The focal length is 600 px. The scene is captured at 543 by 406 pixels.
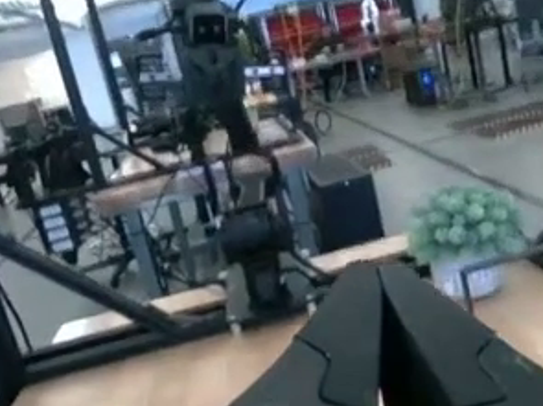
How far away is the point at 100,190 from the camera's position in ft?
7.066

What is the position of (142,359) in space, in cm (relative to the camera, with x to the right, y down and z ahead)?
(-17.1, 21.0, 83.2)

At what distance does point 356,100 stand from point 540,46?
179.3 cm

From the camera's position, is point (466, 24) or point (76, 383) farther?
point (466, 24)

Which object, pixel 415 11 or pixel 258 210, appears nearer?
pixel 258 210

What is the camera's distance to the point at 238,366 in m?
0.747

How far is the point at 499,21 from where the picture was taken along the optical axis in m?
5.324

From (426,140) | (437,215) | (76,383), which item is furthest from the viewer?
(426,140)

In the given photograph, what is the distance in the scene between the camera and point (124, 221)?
2.125 meters

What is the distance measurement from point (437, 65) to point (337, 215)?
3319mm

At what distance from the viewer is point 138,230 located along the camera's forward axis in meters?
2.117

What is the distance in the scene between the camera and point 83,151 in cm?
225.5

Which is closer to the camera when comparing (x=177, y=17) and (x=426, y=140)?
(x=177, y=17)

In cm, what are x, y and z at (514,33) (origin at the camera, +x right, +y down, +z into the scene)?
(227.4, -158.4, 534.8)

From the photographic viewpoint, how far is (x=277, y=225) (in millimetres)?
835

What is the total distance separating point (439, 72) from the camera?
5470 millimetres

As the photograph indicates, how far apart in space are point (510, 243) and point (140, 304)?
491 mm

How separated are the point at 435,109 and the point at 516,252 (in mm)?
5150

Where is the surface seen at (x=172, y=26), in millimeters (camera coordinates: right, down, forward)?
(-120, -218, 746)

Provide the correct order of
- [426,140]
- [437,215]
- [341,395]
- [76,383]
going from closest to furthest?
1. [341,395]
2. [437,215]
3. [76,383]
4. [426,140]

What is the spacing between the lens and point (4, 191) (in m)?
2.247

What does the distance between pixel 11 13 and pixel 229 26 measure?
4356 mm

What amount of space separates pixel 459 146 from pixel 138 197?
344.1cm
